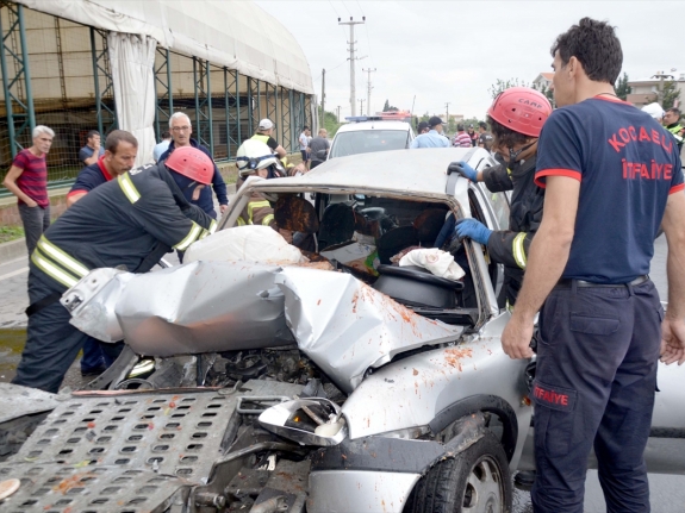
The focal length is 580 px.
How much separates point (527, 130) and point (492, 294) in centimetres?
89

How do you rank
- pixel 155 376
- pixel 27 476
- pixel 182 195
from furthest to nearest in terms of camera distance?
pixel 182 195 > pixel 155 376 > pixel 27 476

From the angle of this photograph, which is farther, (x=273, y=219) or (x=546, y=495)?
(x=273, y=219)

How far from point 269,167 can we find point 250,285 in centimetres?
380

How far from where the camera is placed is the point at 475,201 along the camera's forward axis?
3.01 meters

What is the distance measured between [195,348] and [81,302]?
0.54 metres

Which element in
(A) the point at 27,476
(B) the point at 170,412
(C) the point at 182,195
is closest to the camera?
(A) the point at 27,476

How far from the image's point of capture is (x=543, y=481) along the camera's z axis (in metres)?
2.15

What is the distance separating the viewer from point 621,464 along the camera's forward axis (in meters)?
2.25

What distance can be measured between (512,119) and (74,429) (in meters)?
2.38

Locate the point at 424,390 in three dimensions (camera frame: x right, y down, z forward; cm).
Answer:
(29, 47, 205)

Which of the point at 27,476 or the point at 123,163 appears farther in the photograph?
the point at 123,163

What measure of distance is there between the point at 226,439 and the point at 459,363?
35.8 inches

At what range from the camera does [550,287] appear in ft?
6.43

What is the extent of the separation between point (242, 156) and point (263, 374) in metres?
3.71

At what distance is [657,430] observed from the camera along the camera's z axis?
2552mm

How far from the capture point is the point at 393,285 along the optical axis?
8.94 feet

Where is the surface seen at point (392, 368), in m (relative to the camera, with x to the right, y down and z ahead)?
(0.18, 0.41, 2.12)

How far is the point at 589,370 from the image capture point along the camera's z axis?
6.55ft

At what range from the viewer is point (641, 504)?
2.27 meters

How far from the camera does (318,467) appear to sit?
72.1 inches

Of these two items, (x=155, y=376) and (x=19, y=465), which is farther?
(x=155, y=376)

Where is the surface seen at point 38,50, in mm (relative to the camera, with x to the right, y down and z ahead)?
(-7937, -5385, 15034)
